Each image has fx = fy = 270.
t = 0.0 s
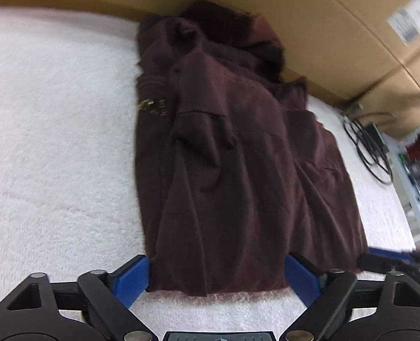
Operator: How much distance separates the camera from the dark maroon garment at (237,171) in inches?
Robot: 8.1 inches
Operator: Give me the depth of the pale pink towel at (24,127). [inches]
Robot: 6.9 inches
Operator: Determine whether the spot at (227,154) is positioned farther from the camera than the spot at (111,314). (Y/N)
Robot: Y
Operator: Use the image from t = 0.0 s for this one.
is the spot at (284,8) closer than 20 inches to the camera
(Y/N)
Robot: Y
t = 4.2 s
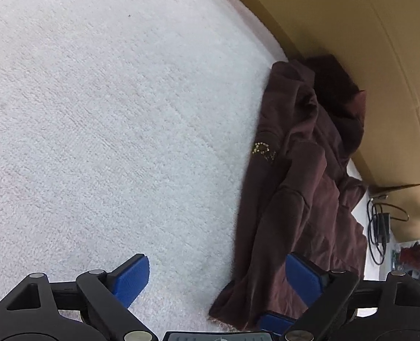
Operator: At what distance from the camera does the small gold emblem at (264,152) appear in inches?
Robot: 10.6 inches
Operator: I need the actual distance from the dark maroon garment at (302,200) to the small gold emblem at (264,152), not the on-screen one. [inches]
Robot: 2.8 inches
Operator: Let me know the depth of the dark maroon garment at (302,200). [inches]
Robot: 8.5 inches
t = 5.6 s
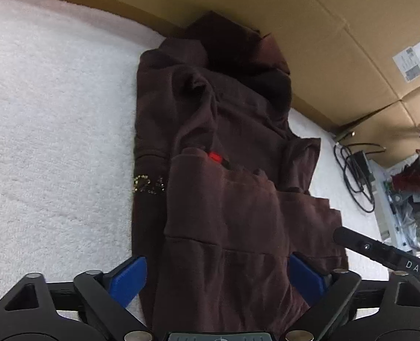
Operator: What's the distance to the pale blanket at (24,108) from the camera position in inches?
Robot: 7.1 inches
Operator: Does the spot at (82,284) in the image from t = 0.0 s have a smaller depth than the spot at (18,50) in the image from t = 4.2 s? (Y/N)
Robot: Y
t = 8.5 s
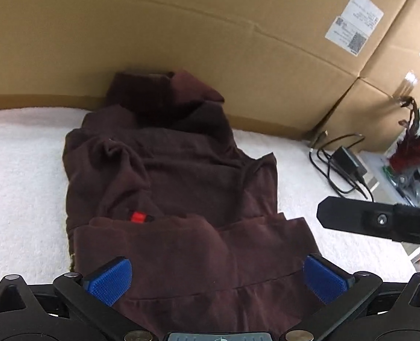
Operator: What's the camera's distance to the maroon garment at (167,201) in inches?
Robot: 10.6 inches
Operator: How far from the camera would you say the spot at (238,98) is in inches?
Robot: 15.2 inches
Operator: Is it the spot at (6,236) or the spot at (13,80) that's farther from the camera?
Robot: the spot at (13,80)
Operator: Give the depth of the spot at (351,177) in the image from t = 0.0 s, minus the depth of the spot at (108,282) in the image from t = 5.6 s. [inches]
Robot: 10.8 inches
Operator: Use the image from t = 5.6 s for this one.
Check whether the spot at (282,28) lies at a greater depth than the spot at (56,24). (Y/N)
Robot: Y
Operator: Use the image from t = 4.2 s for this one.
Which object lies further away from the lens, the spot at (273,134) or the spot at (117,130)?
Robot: the spot at (273,134)
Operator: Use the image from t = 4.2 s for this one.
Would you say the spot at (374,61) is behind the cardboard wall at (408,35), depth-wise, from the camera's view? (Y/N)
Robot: Y
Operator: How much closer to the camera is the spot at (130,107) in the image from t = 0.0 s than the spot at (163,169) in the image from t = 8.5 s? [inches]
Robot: 2.2 inches
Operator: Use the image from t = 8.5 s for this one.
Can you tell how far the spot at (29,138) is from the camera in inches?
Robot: 10.7 inches
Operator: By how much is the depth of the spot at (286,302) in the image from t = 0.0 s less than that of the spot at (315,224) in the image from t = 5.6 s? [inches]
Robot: 2.2 inches
